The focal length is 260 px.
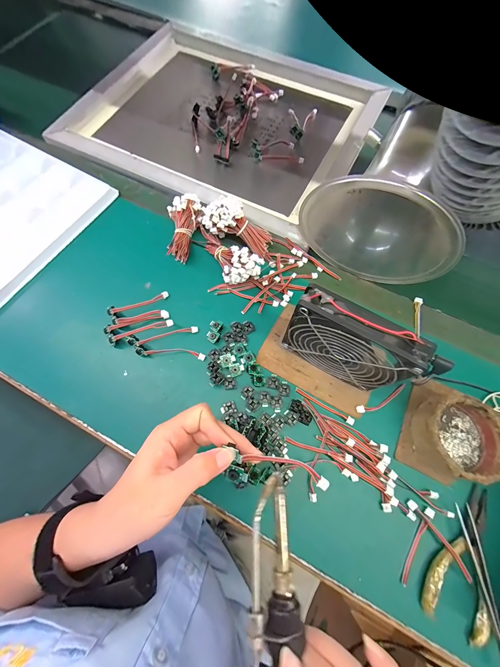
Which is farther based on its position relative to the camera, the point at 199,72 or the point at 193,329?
the point at 199,72

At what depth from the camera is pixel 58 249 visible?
15.18 inches

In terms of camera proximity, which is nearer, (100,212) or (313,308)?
(313,308)

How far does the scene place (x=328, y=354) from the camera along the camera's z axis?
0.277m

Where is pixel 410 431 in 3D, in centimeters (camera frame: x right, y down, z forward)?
(18.7, 11.5, 29.9)

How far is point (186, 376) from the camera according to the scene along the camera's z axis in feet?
1.070

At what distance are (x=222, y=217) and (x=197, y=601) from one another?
1.390ft

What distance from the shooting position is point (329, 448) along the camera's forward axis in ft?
0.949

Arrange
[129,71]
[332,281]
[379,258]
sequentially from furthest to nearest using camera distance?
[129,71] → [332,281] → [379,258]

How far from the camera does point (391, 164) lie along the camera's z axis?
0.301 m

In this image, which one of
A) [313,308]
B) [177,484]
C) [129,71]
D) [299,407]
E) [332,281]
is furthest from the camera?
[129,71]

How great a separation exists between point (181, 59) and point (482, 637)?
0.993m

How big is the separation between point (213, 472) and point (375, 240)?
1.076 feet

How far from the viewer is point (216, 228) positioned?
0.365 meters

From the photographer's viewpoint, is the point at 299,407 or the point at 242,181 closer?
the point at 299,407

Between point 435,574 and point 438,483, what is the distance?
0.083 m

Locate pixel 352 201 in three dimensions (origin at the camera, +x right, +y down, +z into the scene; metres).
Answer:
(0.132, -0.170, 0.330)

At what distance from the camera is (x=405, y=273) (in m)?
0.328

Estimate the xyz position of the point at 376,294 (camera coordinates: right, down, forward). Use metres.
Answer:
(0.184, -0.057, 0.373)

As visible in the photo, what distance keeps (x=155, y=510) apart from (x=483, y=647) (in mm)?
331

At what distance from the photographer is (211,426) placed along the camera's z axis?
0.207 meters

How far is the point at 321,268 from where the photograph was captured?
0.381 m

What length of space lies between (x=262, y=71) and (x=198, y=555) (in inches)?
33.71
